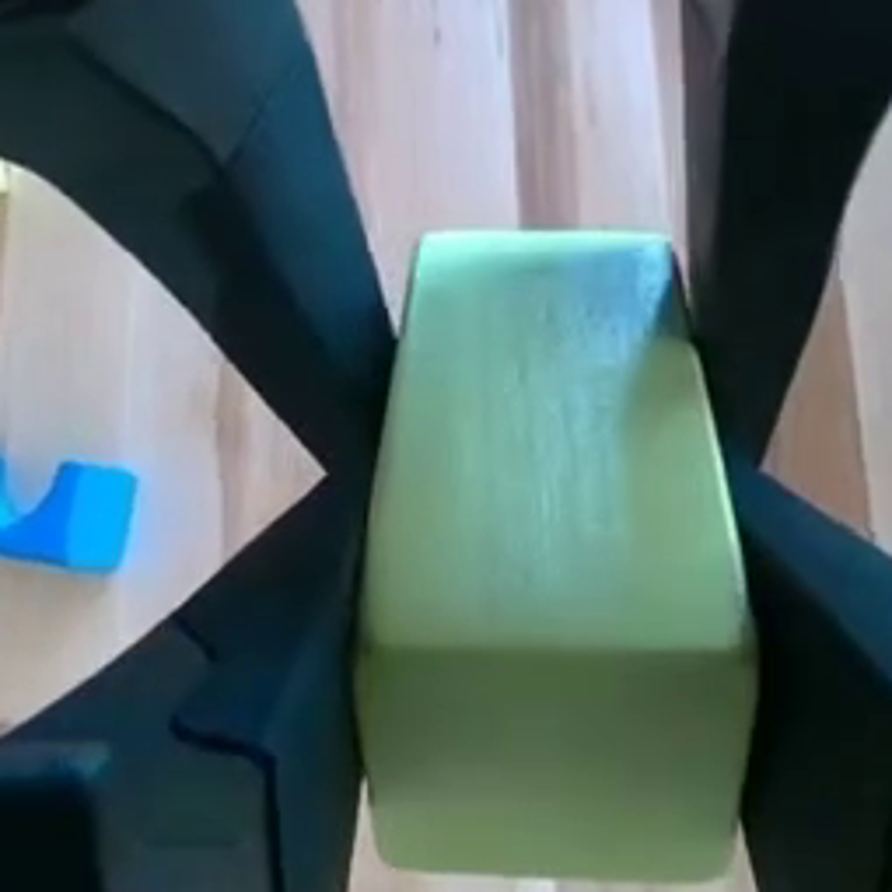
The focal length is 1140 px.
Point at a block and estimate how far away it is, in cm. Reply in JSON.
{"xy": [557, 641], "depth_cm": 8.0}
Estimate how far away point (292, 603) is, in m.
0.077
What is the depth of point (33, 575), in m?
0.359
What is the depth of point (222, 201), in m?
0.102
